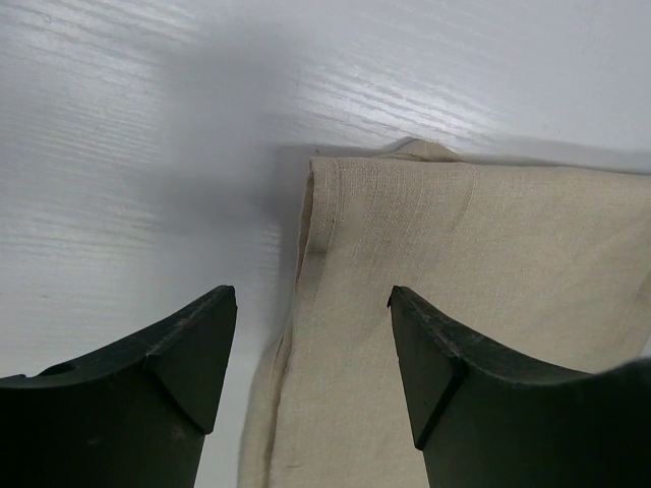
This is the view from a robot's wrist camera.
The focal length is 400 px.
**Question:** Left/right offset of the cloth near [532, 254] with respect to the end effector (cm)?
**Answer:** 12.1 centimetres to the right

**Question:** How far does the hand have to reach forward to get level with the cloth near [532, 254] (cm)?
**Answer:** 5.6 centimetres

